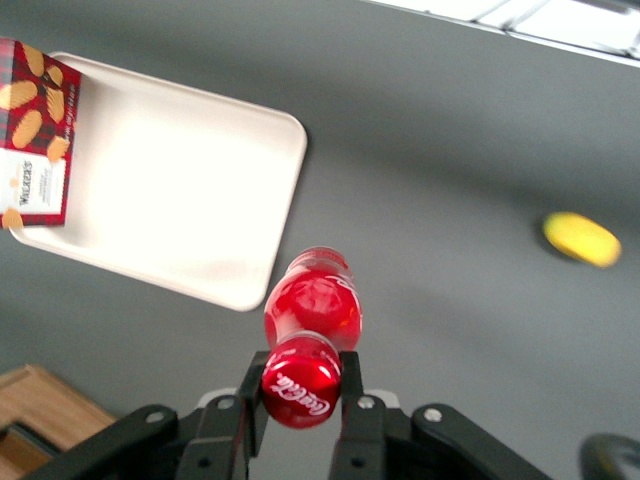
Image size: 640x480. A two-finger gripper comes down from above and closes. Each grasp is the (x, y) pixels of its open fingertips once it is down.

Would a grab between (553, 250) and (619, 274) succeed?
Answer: No

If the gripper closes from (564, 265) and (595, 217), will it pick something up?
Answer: Yes

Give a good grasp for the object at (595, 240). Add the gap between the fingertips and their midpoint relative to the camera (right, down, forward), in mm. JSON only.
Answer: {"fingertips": [[558, 260], [590, 215]], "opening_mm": 68, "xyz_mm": [312, -3, 478]}

